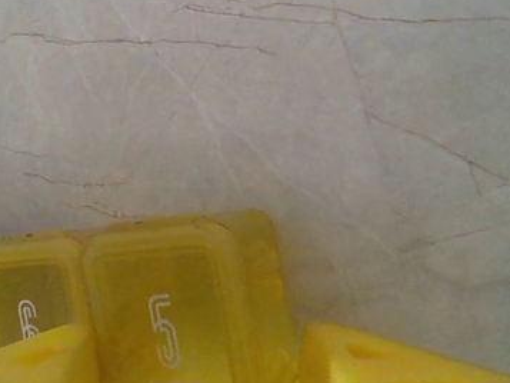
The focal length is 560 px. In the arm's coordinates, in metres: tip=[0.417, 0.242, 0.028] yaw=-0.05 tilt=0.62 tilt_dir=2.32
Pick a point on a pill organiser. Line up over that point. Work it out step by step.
Pill organiser: pixel (172, 369)
Where the gripper would land: (202, 353)
Error right in the picture ≈ -0.001 m
Error up in the picture ≈ 0.001 m
Picture right, in the arm's axes = (cos(yaw), sin(yaw)) = (cos(-0.05), sin(-0.05)) = (0.999, -0.050)
Picture up, in the arm's axes = (-sin(yaw), cos(yaw)) = (0.050, 0.999)
Move = error right × picture right + error up × picture up = -0.001 × (0.999, -0.050) + 0.001 × (0.050, 0.999) = (-0.001, 0.001) m
New position = tip + move = (0.417, 0.242) + (-0.001, 0.001) = (0.416, 0.243) m
Length of the move = √((-0.001)² + 0.001²) = 0.001 m
Lined up to begin with (within 0.02 m)? 0.001 < 0.02, so yes
